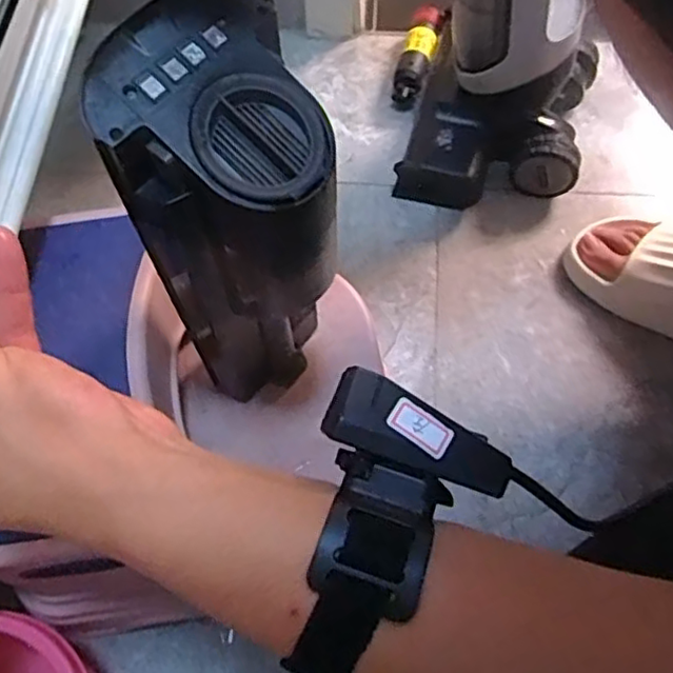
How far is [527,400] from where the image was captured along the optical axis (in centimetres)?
68.4

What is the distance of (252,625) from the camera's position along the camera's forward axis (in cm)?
21.3

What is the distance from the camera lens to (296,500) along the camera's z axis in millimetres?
227

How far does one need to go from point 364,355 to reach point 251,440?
0.125 m

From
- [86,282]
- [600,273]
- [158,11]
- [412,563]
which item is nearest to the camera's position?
[412,563]

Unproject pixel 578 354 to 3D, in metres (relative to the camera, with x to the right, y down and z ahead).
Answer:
(0.259, 0.020, 0.718)

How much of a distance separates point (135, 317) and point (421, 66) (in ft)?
1.783

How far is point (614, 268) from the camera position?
28.40 inches

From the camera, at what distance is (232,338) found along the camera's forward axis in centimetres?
53.8

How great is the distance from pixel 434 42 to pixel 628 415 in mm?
505

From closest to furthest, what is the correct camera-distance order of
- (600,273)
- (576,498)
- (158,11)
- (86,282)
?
(158,11), (86,282), (576,498), (600,273)

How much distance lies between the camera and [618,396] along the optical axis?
695 mm

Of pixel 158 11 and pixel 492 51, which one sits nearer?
pixel 158 11

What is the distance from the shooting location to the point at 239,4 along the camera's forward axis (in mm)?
322

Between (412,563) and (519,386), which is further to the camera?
(519,386)

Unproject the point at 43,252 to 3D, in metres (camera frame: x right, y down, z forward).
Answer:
(-0.215, -0.062, 0.487)

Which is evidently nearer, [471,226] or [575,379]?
[575,379]

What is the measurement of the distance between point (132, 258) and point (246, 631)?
0.339 meters

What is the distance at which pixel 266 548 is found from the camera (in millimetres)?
212

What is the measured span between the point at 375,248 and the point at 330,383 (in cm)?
23.7

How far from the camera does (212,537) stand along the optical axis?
21.5 cm

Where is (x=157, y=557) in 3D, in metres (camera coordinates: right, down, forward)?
(-0.060, 0.074, 0.218)

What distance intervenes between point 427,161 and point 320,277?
41.3 cm
